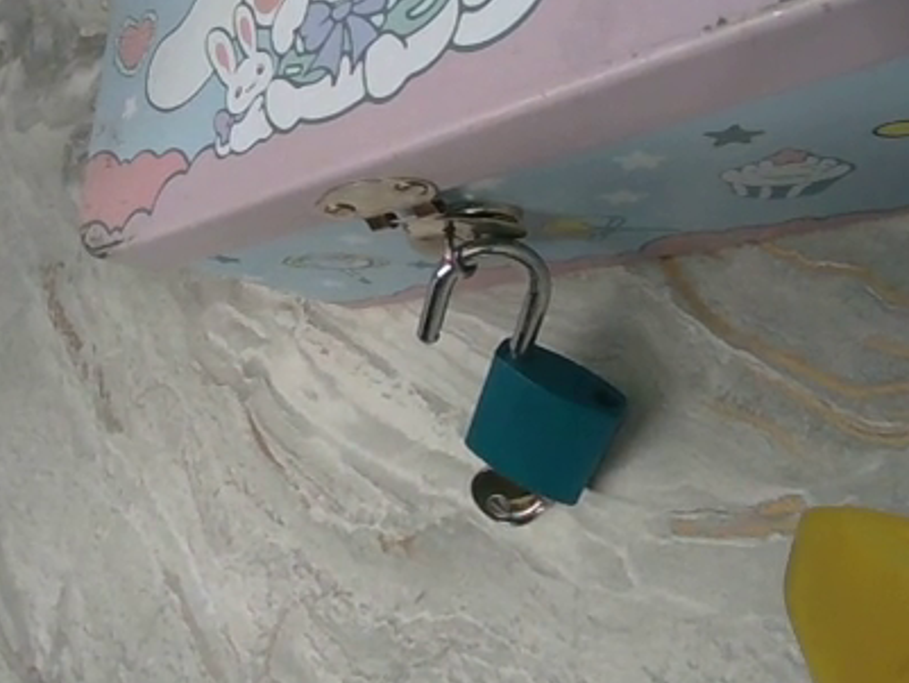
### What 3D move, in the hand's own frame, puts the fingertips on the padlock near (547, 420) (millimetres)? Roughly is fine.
right: 36 mm, then down: 27 mm, then forward: 58 mm

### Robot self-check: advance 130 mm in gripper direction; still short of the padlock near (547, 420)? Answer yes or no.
no

